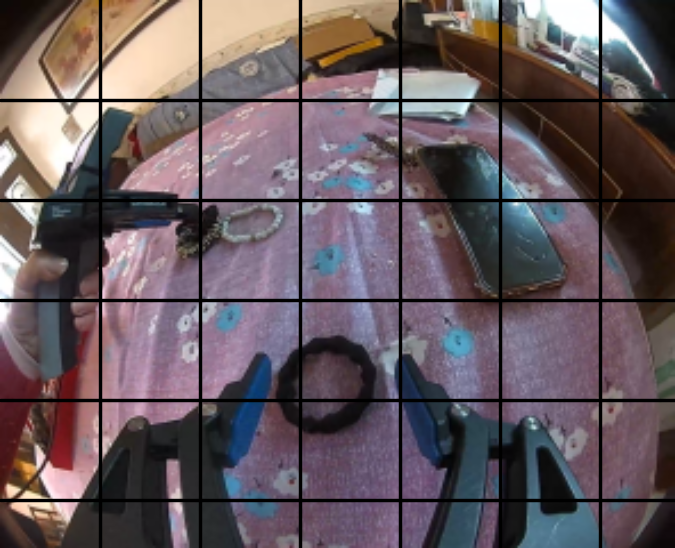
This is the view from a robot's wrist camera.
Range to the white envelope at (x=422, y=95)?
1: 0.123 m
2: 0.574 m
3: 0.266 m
3
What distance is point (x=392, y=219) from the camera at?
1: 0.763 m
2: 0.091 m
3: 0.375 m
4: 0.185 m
4
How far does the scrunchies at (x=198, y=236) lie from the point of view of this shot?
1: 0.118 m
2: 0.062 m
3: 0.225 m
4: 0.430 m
3
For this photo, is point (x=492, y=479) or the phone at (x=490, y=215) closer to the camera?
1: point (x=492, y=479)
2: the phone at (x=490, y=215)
1
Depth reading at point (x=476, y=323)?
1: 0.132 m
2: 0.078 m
1
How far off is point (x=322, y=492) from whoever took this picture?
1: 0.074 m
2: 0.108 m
2
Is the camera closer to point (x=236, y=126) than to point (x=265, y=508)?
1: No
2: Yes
1
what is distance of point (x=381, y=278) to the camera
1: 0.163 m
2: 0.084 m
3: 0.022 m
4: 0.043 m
1
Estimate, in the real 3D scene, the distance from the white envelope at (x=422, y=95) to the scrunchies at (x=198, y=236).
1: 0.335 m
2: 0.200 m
1
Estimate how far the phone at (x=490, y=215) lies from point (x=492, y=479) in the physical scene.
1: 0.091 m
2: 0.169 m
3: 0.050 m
2
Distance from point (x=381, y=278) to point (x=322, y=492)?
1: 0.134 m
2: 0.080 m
1
